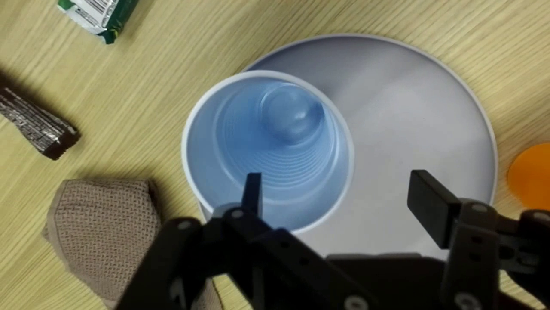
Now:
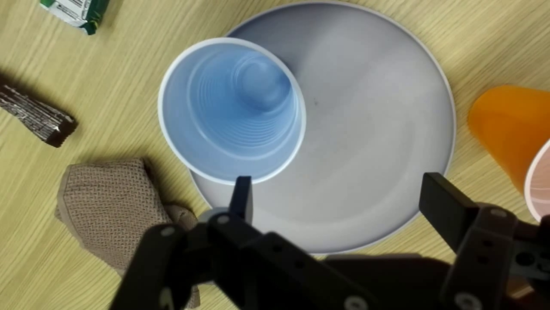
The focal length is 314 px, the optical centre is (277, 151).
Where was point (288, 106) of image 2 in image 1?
[319, 142]
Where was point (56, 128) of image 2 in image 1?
[57, 139]
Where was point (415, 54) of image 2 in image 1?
[460, 101]
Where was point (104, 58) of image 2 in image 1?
[119, 69]
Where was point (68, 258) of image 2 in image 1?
[50, 278]
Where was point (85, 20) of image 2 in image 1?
[104, 28]
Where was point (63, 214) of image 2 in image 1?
[52, 234]
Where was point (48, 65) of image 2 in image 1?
[56, 70]
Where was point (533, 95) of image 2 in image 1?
out of view
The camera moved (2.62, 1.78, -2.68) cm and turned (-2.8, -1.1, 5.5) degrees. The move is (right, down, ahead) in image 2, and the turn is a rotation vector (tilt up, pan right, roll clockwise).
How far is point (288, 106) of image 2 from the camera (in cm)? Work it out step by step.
Same point in image 1: (319, 142)
Lens distortion: small
Corrected for the turn = (319, 142) rotated by (2.8, 1.1, -5.5) degrees = (323, 122)
Disparity in x = 323 - 288 = 35 px
Pixels from centre = 323 - 277 = 46 px
Depth = (focal length * move right - pixels from centre * move ahead) / disparity = (314 * 2.62 - 46 * (-2.68)) / 35 = (822.68 - (-123.28)) / 35 = 945.96 / 35 = 27.0 cm
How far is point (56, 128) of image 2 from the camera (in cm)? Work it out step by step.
Same point in image 1: (57, 139)
Lens distortion: small
Corrected for the turn = (57, 139) rotated by (2.8, 1.1, -5.5) degrees = (65, 145)
Disparity in y = 145 - 128 = 17 px
Pixels from centre = 145 - 151 = -6 px
Depth = (focal length * move down - pixels from centre * move ahead) / disparity = (314 * 1.78 - (-6) * (-2.68)) / 17 = (558.92 - 16.08) / 17 = 542.84 / 17 = 31.9 cm
